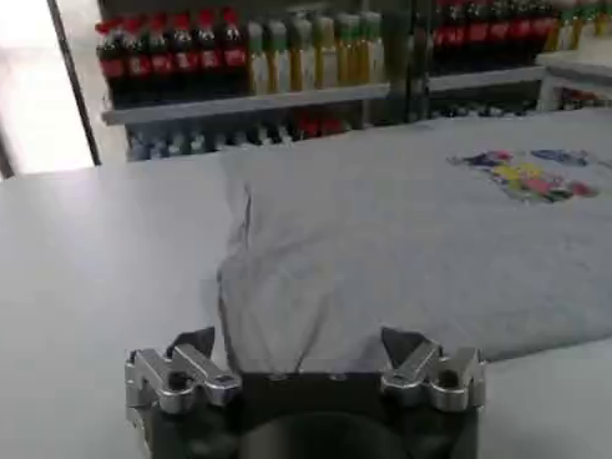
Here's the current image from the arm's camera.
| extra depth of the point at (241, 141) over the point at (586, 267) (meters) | 1.09 |
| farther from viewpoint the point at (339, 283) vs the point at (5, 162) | point at (5, 162) |
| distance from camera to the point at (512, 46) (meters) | 1.38 |
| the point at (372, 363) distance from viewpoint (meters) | 0.22 |
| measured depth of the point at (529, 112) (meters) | 1.47 |
